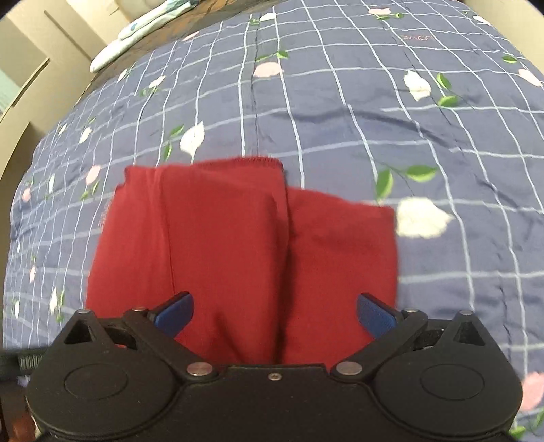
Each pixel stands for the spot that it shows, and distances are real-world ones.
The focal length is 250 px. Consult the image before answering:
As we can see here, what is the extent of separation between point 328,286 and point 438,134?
0.200 meters

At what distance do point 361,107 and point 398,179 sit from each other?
0.103 metres

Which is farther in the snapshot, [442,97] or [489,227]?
[442,97]

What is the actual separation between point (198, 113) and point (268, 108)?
11.2 cm

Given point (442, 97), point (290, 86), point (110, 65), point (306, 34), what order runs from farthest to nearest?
1. point (110, 65)
2. point (306, 34)
3. point (290, 86)
4. point (442, 97)

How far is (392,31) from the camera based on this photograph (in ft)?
0.925

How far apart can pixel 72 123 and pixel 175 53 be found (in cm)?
43.7

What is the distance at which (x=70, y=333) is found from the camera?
0.062 metres

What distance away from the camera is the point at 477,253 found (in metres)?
0.167

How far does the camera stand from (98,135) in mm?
446

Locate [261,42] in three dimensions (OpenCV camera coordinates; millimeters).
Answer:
(-24, -342, 357)

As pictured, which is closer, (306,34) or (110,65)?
(306,34)

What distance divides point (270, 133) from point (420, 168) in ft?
0.562

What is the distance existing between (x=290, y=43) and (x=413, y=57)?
19.7cm

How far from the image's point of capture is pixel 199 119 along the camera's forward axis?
1.076 feet

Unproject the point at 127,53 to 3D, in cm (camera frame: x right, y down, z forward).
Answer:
(-69.8, -85.6, 81.1)

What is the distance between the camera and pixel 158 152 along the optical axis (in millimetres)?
344

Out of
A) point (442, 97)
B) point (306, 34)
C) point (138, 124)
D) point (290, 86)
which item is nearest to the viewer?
point (442, 97)

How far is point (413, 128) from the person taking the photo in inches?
8.81

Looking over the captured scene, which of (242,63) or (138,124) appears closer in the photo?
(242,63)

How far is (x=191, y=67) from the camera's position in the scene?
39.6cm

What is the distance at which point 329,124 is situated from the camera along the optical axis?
0.260 meters

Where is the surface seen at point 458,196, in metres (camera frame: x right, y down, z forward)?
(0.169, -0.035, 0.187)
